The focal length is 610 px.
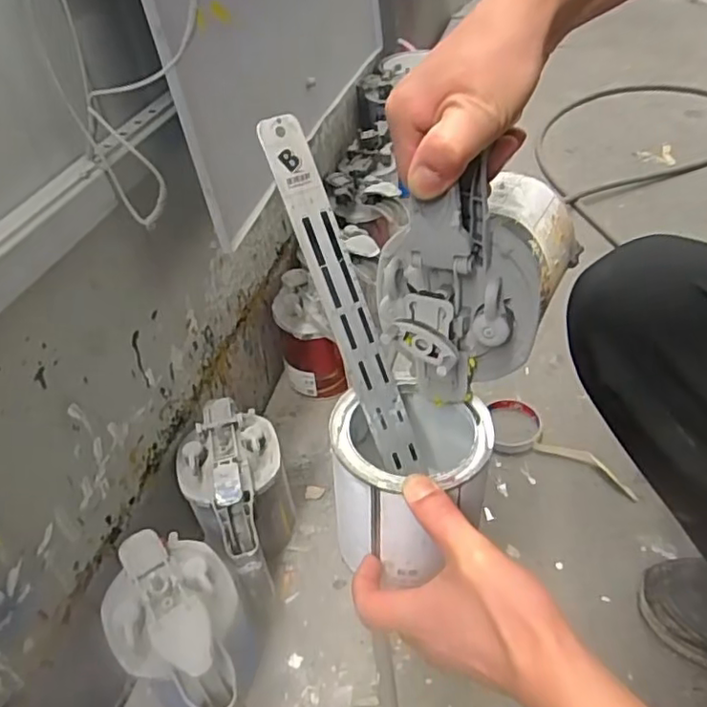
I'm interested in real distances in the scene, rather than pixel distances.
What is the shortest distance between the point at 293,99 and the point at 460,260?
0.490 metres

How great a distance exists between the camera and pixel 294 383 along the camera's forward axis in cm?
88.8

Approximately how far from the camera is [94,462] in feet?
1.752

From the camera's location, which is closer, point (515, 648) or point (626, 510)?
point (515, 648)

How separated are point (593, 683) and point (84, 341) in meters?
0.437

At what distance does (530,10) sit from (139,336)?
433 mm

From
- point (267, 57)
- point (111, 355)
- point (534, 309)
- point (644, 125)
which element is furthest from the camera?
point (644, 125)

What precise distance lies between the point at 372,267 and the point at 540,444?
338 mm

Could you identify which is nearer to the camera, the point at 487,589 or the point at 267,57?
the point at 487,589

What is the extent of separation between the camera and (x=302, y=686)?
1.986ft

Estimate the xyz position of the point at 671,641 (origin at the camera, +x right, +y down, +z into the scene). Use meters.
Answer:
(0.313, 0.284, 0.603)

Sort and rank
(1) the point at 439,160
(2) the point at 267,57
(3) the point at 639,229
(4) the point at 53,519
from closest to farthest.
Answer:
(1) the point at 439,160 → (4) the point at 53,519 → (2) the point at 267,57 → (3) the point at 639,229

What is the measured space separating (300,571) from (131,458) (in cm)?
23.5

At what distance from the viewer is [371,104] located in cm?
124.0

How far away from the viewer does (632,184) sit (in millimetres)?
1293

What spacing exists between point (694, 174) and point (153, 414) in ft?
4.134

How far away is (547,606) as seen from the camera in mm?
316

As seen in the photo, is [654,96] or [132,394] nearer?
[132,394]

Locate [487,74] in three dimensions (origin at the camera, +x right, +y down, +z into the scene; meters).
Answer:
(0.067, -0.139, 0.304)

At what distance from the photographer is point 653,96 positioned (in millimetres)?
1675

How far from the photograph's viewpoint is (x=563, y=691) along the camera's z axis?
290mm

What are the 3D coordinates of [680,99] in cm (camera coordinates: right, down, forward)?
(88.0, -68.2, 164.7)

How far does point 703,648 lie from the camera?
0.587 metres
